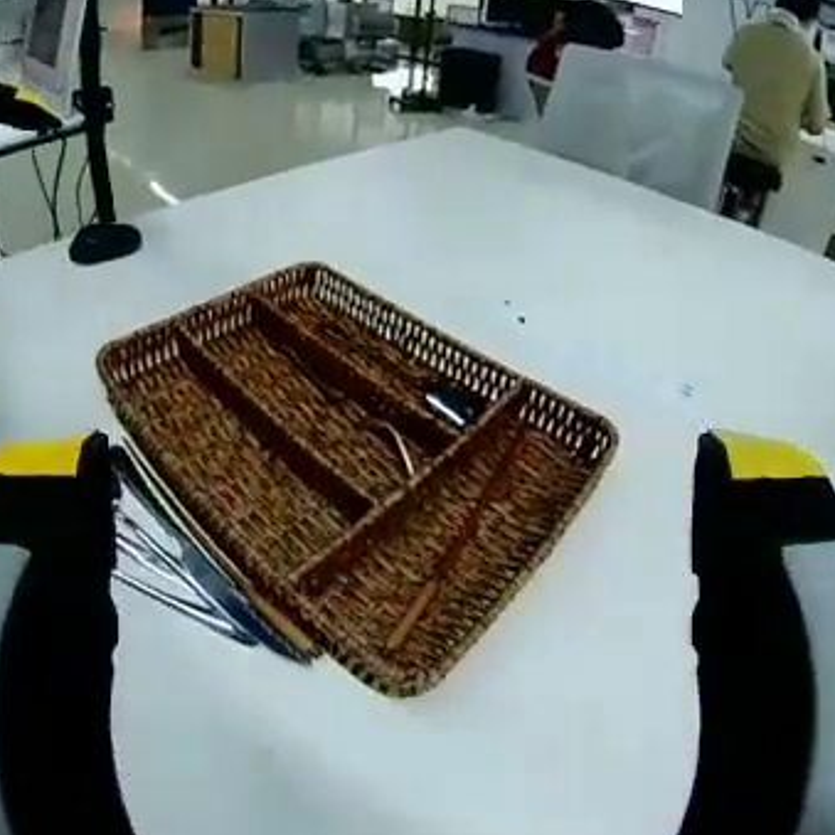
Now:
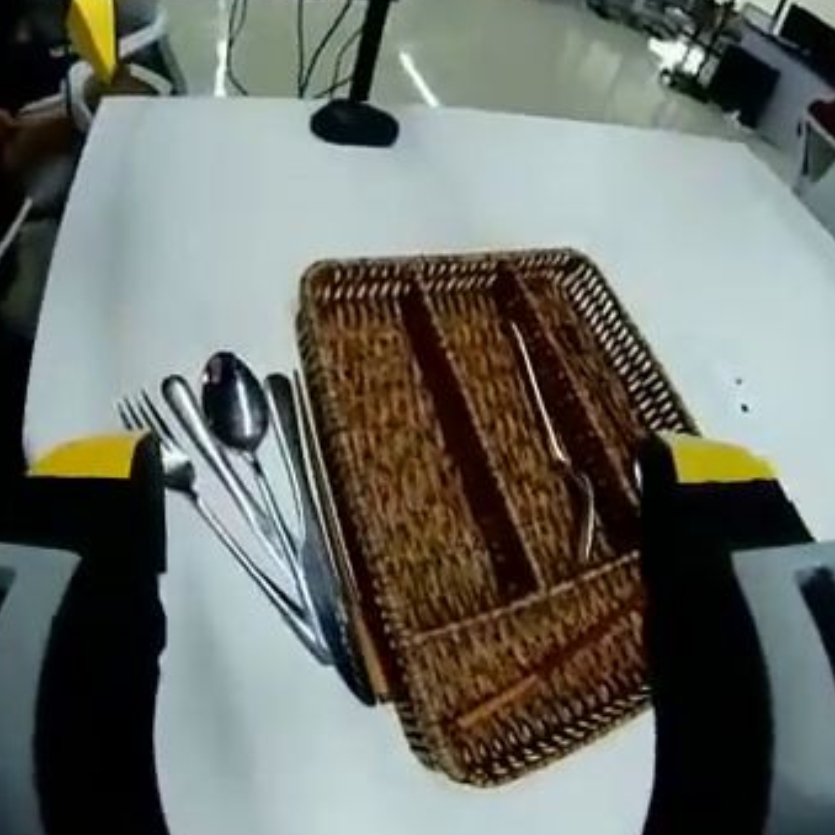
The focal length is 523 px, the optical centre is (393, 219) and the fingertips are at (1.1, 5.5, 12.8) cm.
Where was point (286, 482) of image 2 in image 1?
[151, 520]
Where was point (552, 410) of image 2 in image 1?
[340, 387]
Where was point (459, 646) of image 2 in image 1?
[350, 585]
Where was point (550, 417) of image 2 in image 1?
[340, 392]
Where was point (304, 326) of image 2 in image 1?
[119, 406]
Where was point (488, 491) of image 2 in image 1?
[307, 461]
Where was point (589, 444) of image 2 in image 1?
[382, 399]
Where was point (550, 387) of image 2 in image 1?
[330, 371]
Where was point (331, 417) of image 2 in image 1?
[164, 459]
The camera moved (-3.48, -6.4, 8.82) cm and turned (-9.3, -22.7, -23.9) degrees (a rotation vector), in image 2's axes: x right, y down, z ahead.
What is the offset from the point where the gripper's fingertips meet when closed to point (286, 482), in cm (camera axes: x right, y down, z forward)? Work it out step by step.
Match in image 1: (151, 520)
Lens distortion: large, but it has little effect on this depth
Corrected for the turn = (151, 520) rotated by (9.3, 22.7, 23.9) degrees = (310, 328)
Shift in y = 328 - 482 = -154 px
Pixels from centre = 328 - 219 = 109 px
Depth = (focal length * move down - pixels from centre * move ahead) / shift = (523 * (-6.4) - 109 * 8.82) / (-154) = (-3347.2 - 961.38) / (-154) = -4308.58 / (-154) = 28.0 cm
Right of the camera ~ -6.5 cm
Down from the camera ~ 15.8 cm
From the fingertips = (right, down, depth) - fingertips = (-6.5, 15.8, 28.0) - (1.1, 5.5, 12.8) = (-7.6, 10.3, 15.2) cm
Is that point where the fingertips would close? no
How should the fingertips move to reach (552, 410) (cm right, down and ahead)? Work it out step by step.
Match in image 1: (340, 387)
Lens distortion: too large to triangulate
Depth ~ 35.5 cm
Right of the camera ~ 11.7 cm
Down from the camera ~ 14.1 cm
From the fingertips = (right, down, depth) - fingertips = (11.7, 14.1, 35.5) - (1.1, 5.5, 12.8) = (10.6, 8.6, 22.7) cm
Is that point where the fingertips would close? no
